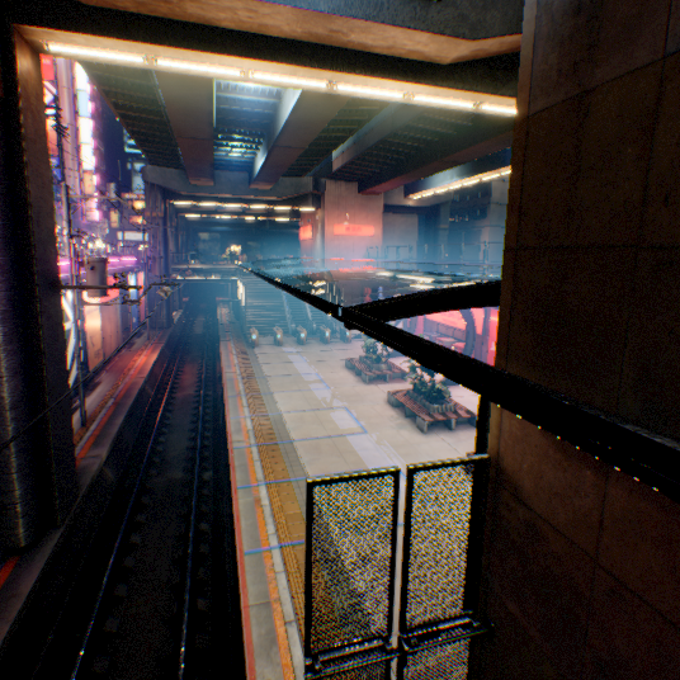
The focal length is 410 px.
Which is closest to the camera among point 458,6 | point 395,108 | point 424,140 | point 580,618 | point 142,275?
point 580,618

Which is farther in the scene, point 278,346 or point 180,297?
point 180,297

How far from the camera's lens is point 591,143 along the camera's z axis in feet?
12.6

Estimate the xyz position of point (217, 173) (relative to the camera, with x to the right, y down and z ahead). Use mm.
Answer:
(-11789, -16094, 38030)

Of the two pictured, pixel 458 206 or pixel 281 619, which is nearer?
pixel 281 619

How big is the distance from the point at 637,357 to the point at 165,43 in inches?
463

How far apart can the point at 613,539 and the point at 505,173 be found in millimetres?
31430

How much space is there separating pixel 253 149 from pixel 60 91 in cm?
4110

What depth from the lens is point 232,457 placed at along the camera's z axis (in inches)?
599

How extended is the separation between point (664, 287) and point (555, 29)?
2.95 metres

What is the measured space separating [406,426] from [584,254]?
15.0 m

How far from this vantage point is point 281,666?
772cm

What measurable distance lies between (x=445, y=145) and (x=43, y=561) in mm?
27976

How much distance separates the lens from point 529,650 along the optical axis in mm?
5060

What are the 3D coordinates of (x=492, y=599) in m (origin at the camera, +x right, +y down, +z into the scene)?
(2.05, 3.47, 5.68)

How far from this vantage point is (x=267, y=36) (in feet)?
33.3

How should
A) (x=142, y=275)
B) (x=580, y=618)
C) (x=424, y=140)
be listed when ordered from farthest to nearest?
(x=142, y=275), (x=424, y=140), (x=580, y=618)

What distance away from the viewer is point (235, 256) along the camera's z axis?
4428cm

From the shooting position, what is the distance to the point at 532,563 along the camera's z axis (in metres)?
4.93

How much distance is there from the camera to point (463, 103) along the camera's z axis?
42.3 ft

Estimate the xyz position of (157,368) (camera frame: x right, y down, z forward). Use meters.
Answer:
(-12.98, 1.97, 28.77)

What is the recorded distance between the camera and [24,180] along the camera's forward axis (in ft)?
30.6

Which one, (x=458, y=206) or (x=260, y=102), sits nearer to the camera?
(x=260, y=102)
